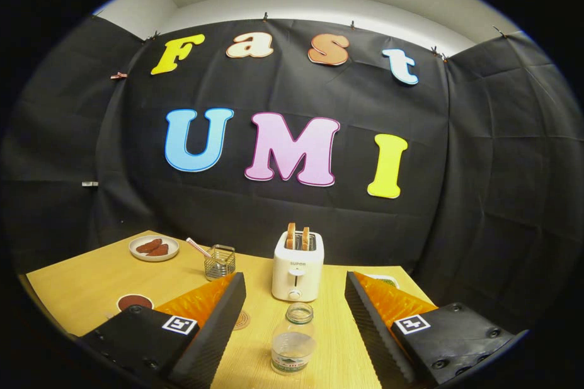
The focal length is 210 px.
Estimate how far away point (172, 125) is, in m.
0.766
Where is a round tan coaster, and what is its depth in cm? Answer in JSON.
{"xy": [244, 319], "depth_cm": 35.0}
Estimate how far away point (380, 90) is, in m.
0.762
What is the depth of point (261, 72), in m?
0.750
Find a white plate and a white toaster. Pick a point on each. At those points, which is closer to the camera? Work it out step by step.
White plate: pixel (145, 238), depth ≈ 65.7 cm
White toaster: pixel (297, 264), depth ≈ 44.6 cm
Depths: 44.6 < 65.7
Answer: white toaster
